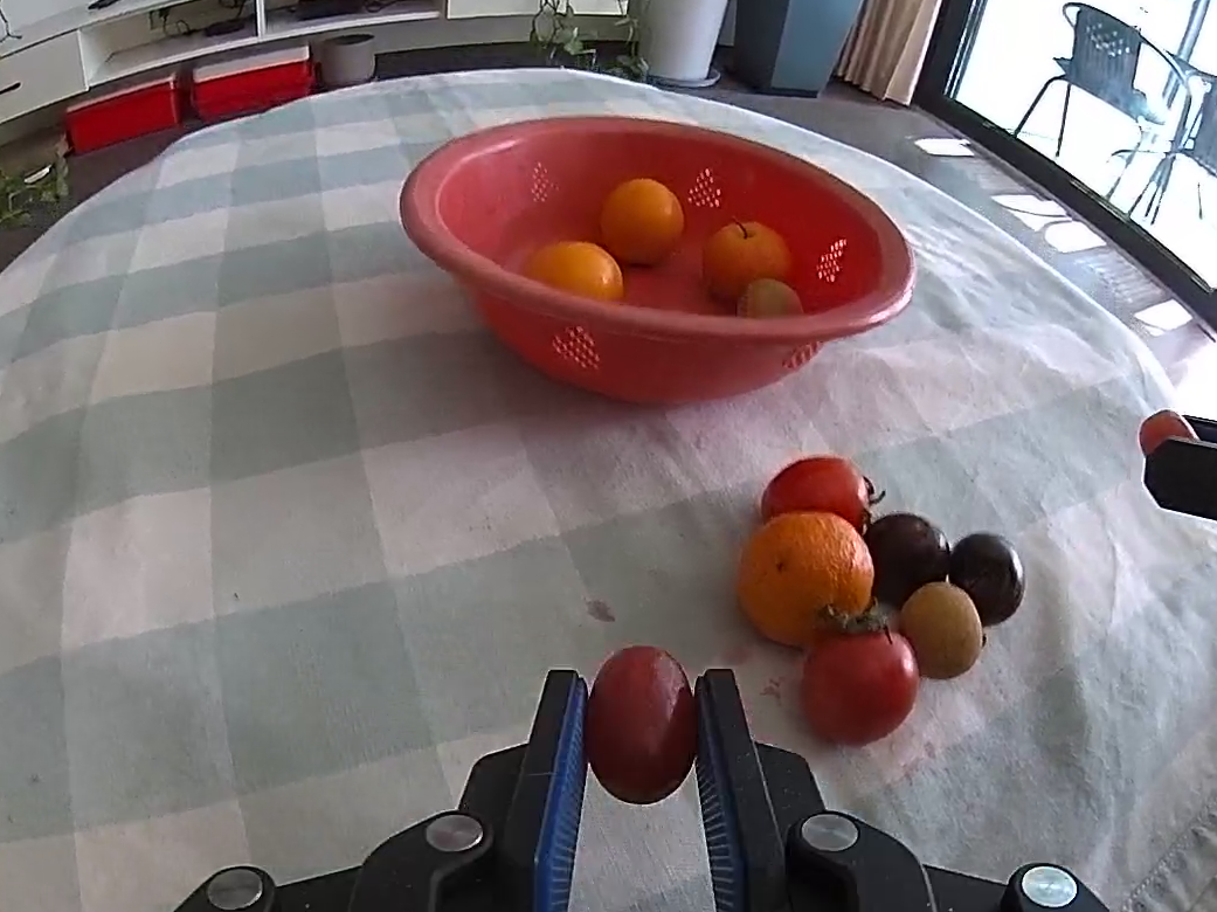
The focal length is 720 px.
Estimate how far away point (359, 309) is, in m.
0.29
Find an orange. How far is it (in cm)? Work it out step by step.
Pixel: (807, 566)
Endpoints: (743, 610), (863, 537)
Size in pixels = sqrt((863 - 743)**2 + (610 - 537)**2) = 140 px
True size ~ 4.2 cm
Distance = focal length * true size / size in pixels = 720 * 4.2 / 140 = 21.6 cm
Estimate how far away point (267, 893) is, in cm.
6.3
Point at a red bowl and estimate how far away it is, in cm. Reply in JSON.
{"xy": [507, 191], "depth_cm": 32.2}
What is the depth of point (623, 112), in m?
0.49
